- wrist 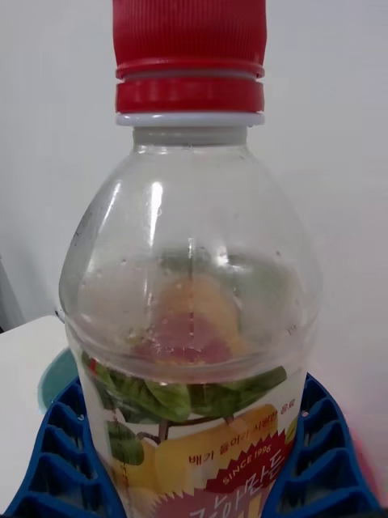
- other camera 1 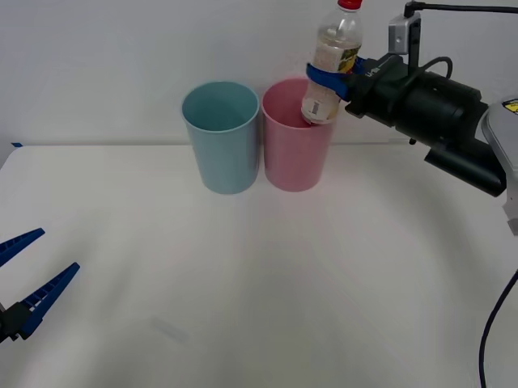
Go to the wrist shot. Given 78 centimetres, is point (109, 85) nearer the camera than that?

yes

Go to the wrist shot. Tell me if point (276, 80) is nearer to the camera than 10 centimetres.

no

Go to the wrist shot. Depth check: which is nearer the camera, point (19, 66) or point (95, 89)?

point (95, 89)

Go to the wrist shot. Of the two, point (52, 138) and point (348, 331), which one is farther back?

point (52, 138)

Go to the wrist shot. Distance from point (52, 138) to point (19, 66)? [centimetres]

15.3

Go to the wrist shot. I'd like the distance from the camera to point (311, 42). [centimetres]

20.5

